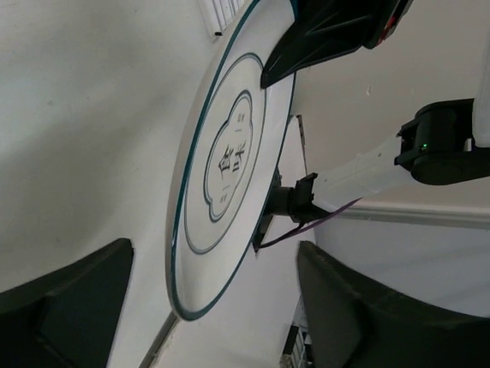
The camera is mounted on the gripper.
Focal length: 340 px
Relative to the hand, does the plate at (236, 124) fall on the left or right?
Right

If the gripper moves 200 mm in the direction it points, is it still short of the plate, or not?
No

